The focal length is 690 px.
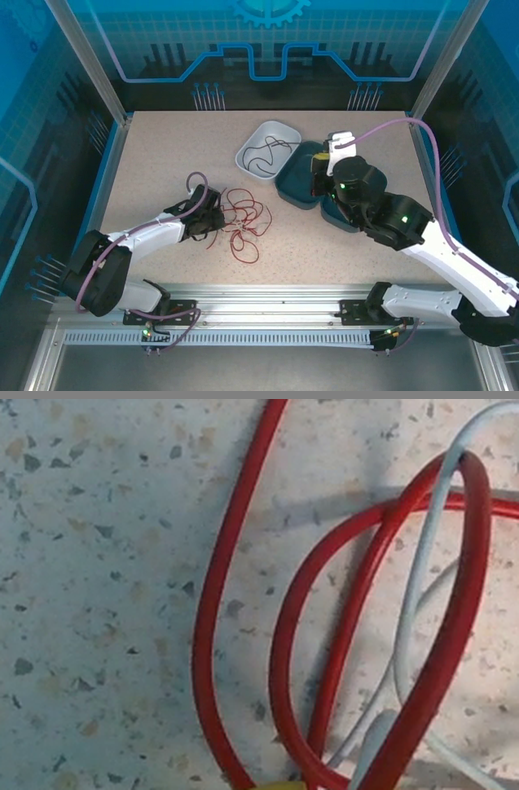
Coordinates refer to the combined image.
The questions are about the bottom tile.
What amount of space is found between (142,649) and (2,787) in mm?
30

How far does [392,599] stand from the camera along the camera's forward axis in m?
0.123

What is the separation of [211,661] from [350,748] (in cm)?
3.0

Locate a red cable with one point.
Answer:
[452,608]

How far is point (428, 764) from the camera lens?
12.6 centimetres

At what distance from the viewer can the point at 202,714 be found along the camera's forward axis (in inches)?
4.54

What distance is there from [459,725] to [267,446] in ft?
0.204

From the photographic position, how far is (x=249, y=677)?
119 millimetres

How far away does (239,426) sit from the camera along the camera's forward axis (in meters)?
0.116

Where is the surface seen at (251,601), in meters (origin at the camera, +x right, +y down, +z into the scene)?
(-0.001, 0.001, 0.118)

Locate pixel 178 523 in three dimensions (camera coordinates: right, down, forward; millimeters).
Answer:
(-13, -12, 116)

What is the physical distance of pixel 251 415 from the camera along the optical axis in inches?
4.60

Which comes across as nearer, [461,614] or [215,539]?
[461,614]

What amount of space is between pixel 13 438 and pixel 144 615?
3.5 centimetres

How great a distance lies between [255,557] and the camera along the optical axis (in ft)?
0.388

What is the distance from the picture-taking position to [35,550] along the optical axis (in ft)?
0.367

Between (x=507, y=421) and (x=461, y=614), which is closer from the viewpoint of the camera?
(x=461, y=614)
